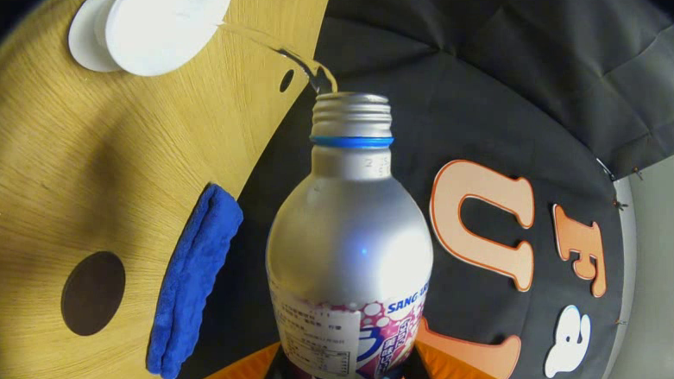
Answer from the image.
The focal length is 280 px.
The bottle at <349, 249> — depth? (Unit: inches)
Looks like 2.9 in.
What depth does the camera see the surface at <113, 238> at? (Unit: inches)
About 6.7 in.
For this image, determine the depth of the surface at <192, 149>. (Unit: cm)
Maybe 27.2 cm.
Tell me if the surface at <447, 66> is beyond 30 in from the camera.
no
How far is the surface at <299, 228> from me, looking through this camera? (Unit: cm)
Estimated at 8.1 cm.
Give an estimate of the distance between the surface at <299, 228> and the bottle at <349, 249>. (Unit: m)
roughly 0.017 m
